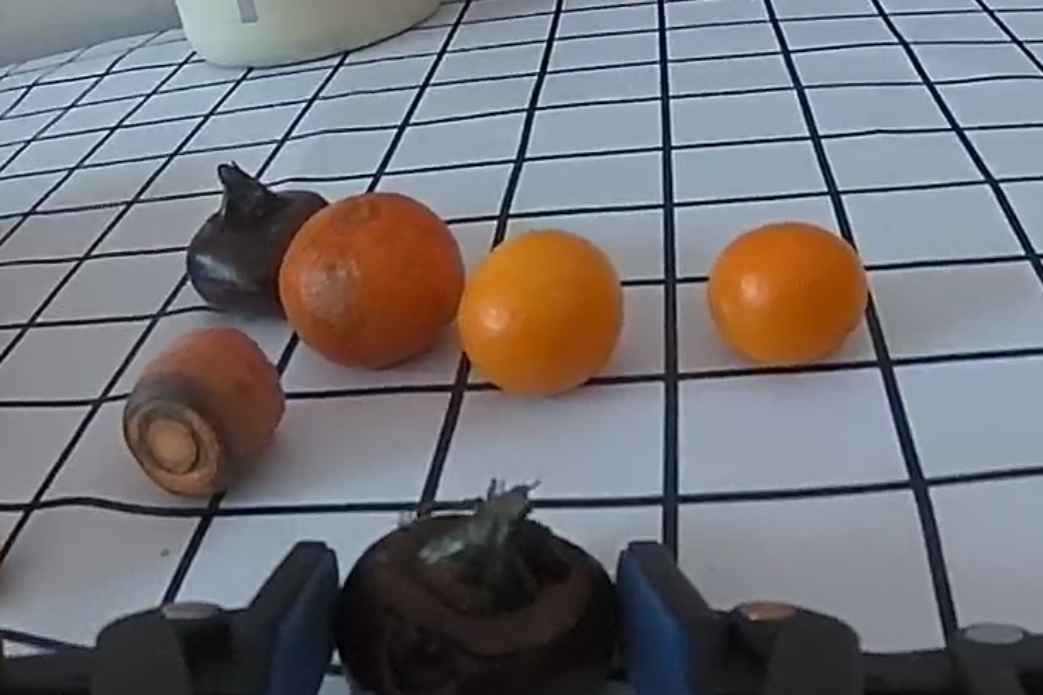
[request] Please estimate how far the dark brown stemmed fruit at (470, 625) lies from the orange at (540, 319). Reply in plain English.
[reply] Close to 9.9cm.
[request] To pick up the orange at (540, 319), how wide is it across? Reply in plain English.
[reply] It's about 3.4cm across.
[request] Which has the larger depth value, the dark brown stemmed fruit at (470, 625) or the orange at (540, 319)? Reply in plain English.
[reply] The orange lies farther out.
